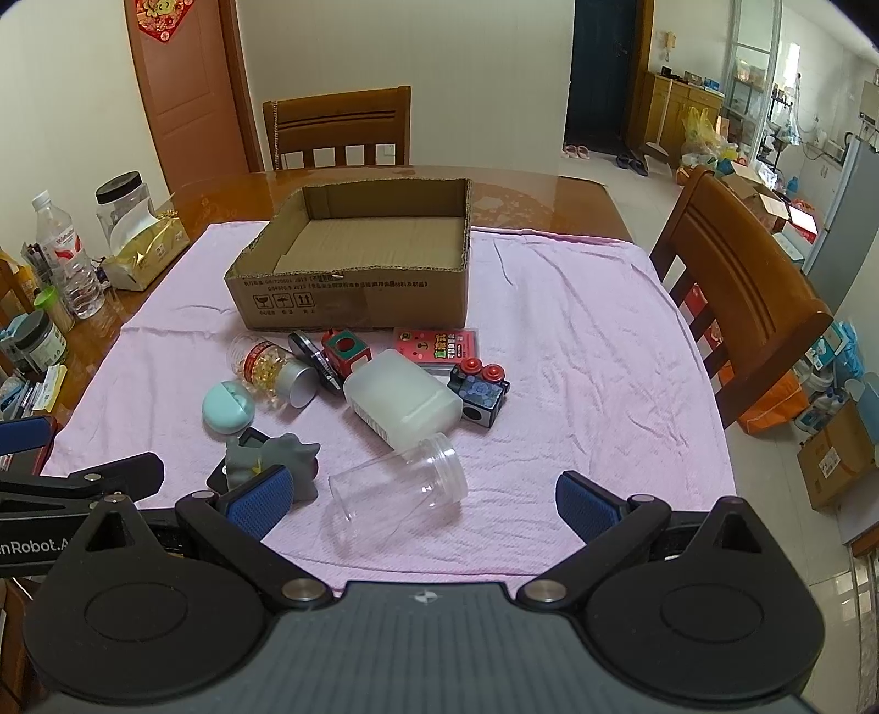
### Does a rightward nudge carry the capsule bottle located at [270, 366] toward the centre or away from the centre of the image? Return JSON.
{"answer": "toward the centre"}

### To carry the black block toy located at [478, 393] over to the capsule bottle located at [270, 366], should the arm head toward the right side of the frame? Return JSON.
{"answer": "no"}

